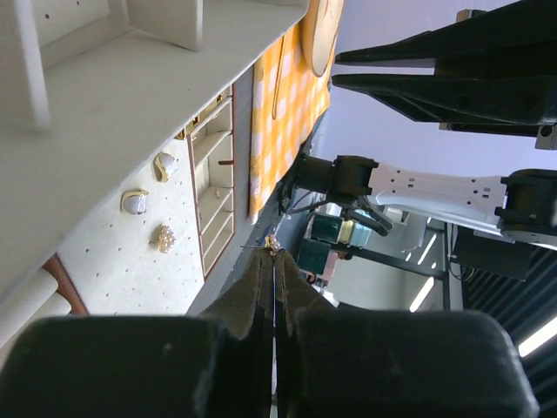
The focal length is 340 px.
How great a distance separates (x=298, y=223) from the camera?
2.824 ft

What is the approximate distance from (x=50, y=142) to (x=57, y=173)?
0.012 metres

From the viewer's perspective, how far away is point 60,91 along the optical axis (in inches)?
3.85

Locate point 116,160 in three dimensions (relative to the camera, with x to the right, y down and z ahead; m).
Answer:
(-0.037, -0.011, 0.077)

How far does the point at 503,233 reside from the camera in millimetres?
490

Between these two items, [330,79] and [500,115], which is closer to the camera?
[500,115]

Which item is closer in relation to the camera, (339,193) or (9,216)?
(9,216)

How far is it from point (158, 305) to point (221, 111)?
0.423 feet

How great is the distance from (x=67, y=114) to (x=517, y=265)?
1.263 meters

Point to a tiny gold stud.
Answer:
(275,245)

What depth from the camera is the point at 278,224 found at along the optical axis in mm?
616

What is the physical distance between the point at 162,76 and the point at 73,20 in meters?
0.036

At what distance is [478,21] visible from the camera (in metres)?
0.181

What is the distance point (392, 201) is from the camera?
21.91 inches

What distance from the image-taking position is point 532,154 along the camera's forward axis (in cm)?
78.2

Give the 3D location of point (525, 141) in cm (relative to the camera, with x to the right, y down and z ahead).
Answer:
(56.1, -15.8, 77.1)

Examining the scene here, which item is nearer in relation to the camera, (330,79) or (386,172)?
(386,172)

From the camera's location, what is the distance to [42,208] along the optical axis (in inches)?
2.50
